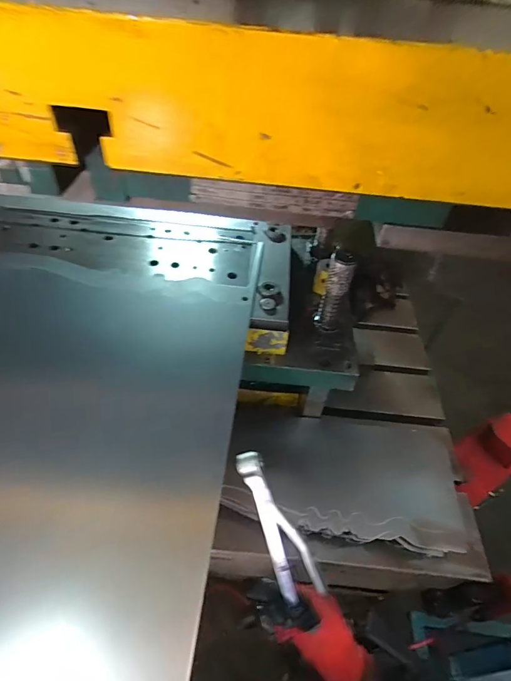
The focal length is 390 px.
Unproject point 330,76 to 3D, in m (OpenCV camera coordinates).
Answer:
(0.043, -0.152, 0.224)

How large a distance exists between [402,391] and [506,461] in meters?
0.493

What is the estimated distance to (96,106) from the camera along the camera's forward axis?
0.249 m

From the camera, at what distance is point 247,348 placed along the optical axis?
27.21 inches

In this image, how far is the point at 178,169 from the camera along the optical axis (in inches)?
10.95

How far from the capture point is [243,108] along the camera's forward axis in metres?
0.244

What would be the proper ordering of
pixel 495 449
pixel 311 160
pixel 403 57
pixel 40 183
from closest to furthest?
pixel 403 57
pixel 311 160
pixel 40 183
pixel 495 449

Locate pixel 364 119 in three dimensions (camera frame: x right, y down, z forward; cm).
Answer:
(6.7, -13.6, 23.9)

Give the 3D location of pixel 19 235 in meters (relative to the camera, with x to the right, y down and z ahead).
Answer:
(-0.453, -0.201, 0.746)

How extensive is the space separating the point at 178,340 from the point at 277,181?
50.2 centimetres

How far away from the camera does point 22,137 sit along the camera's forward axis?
0.270 metres

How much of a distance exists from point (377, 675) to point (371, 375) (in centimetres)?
67.3

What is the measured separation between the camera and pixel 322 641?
0.380m

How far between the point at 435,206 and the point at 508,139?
93 millimetres

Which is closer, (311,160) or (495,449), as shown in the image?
(311,160)

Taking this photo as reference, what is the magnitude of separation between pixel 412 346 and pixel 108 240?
0.778 meters

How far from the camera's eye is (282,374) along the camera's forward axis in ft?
2.339

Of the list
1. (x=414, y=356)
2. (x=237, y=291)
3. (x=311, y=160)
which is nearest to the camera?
(x=311, y=160)

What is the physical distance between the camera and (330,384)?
0.688 metres

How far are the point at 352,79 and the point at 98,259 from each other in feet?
2.003

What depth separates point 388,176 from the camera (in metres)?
0.262
